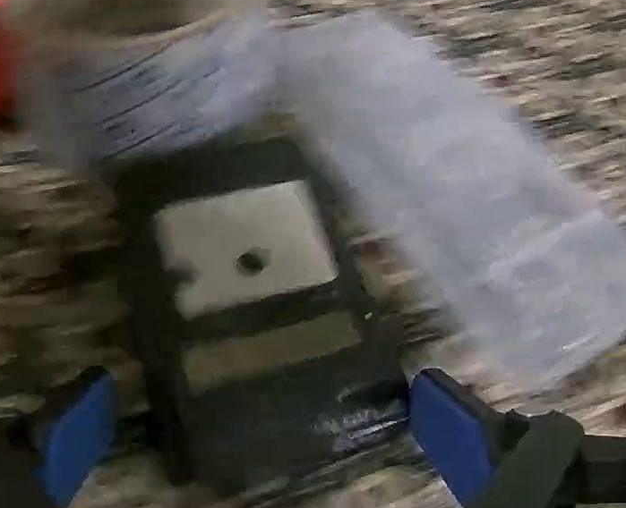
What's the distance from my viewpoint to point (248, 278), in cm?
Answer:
14.4
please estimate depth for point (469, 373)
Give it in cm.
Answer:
17.9
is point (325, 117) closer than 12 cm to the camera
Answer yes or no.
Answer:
no
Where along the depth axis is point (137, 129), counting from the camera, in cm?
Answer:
18.3
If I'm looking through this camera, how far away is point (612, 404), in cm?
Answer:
17.6
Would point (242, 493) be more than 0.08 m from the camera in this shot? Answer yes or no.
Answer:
yes
